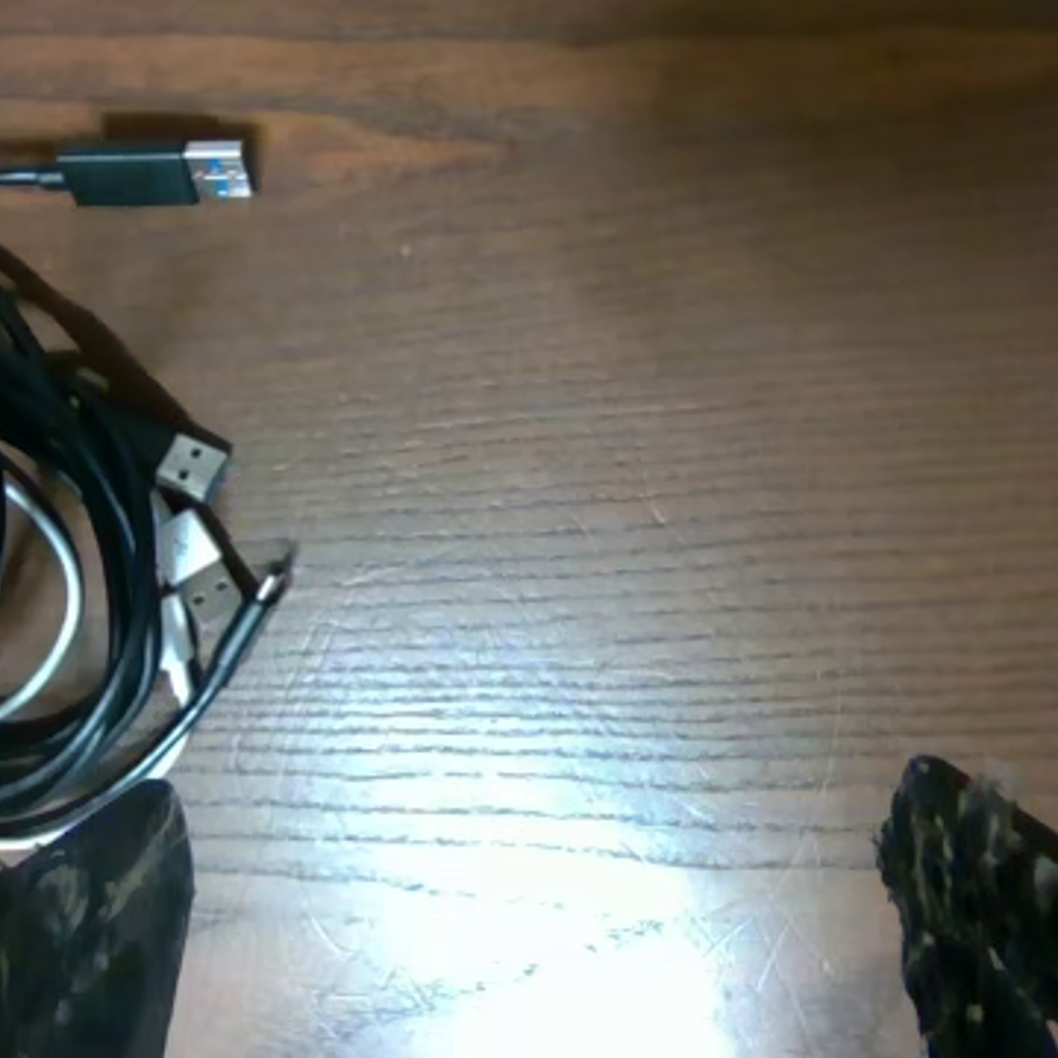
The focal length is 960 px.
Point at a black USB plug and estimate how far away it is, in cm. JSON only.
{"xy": [157, 168], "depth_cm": 20.8}
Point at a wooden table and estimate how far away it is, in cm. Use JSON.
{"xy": [909, 351], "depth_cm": 20.3}
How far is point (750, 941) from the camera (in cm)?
23.1
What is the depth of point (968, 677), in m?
0.214
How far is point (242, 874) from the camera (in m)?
0.242
